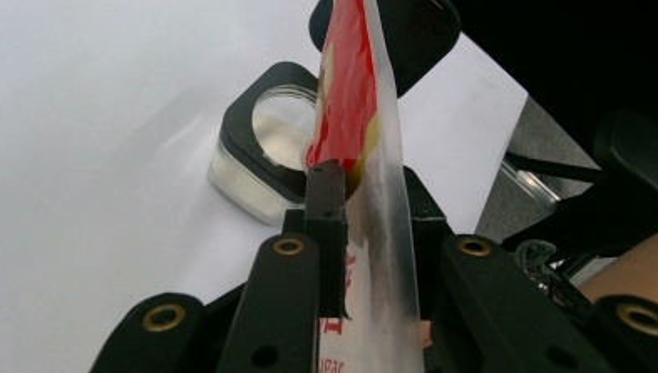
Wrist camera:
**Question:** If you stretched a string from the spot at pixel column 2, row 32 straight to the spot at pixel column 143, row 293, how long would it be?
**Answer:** Approx. 0.202 metres.

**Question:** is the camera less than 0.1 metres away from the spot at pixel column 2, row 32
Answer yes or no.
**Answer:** No.

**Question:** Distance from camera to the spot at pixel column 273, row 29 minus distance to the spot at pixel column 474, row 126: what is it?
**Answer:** Approx. -0.066 metres.

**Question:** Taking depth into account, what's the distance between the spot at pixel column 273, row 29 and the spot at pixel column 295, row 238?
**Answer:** Approx. 0.300 metres.

